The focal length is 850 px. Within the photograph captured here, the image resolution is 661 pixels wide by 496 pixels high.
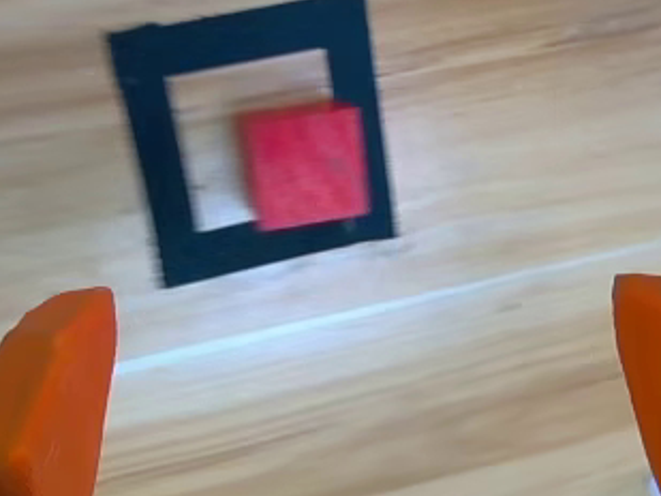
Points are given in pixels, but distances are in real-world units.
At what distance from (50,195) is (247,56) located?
0.307ft

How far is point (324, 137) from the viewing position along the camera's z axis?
311 mm

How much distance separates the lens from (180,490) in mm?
365

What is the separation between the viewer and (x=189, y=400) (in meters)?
0.36

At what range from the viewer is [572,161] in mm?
368

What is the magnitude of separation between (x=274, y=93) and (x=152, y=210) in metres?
0.07

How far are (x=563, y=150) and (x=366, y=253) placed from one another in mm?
96

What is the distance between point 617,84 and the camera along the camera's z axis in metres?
0.36

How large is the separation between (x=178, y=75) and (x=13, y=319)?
0.12 m

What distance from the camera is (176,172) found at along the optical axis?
0.33 m

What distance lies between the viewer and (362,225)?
35.5 cm

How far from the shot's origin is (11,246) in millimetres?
327

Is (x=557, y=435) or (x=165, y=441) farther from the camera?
(x=557, y=435)

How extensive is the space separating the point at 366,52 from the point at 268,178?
2.76 inches

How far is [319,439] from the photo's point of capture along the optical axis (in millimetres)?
373

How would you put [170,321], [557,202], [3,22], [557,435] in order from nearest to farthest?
1. [3,22]
2. [170,321]
3. [557,202]
4. [557,435]

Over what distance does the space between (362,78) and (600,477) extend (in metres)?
0.23

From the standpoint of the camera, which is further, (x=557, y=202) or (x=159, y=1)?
(x=557, y=202)

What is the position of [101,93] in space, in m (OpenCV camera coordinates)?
(-0.087, -0.059, 0.321)

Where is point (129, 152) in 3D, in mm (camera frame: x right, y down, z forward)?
(-78, -37, 328)

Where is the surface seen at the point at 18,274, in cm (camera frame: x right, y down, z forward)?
(-12.3, 1.1, 33.0)

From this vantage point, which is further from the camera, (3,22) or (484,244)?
(484,244)

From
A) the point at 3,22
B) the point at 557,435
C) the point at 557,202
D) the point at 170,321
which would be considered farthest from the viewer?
the point at 557,435
